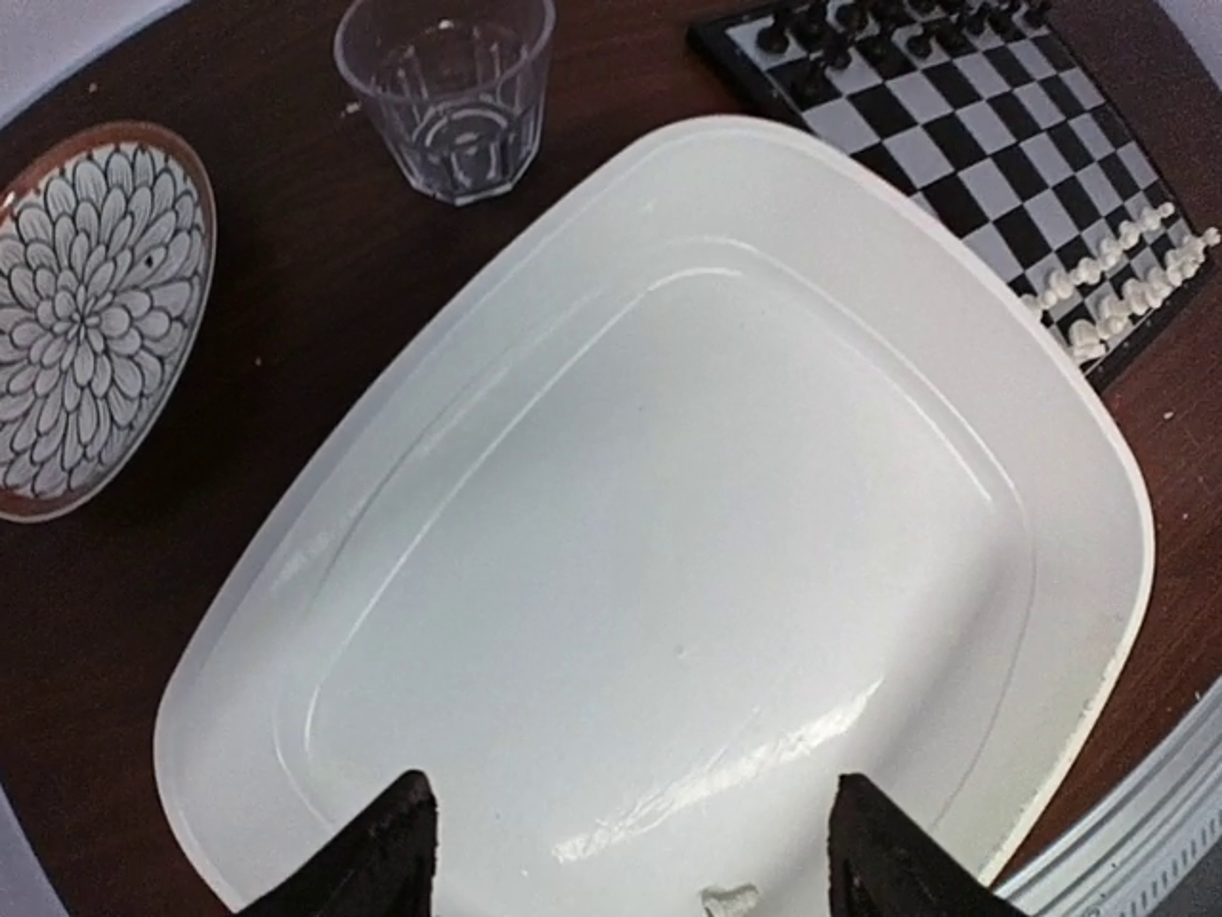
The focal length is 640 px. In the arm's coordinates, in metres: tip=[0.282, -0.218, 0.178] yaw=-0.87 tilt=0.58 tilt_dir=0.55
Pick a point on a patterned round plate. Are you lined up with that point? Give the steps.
Patterned round plate: pixel (107, 220)
Going straight down, the gripper lands at: (597, 666)
Offset right in the picture: about -0.269 m
Offset up in the picture: about 0.210 m
Picture right, in the arm's axes = (cos(yaw), sin(yaw)) = (cos(-0.87), sin(-0.87)) = (0.645, -0.764)
Picture up, in the arm's axes = (-sin(yaw), cos(yaw)) = (0.764, 0.645)
Move = offset right * picture right + offset up * picture up = -0.269 * (0.645, -0.764) + 0.210 * (0.764, 0.645) = (-0.013, 0.341) m
New position = tip + move = (0.282, -0.218) + (-0.013, 0.341) = (0.269, 0.123) m
Distance to move = sqrt((-0.013)^2 + 0.341^2) = 0.341 m
Lined up (within 0.02 m)? 0.341 >= 0.02, so no
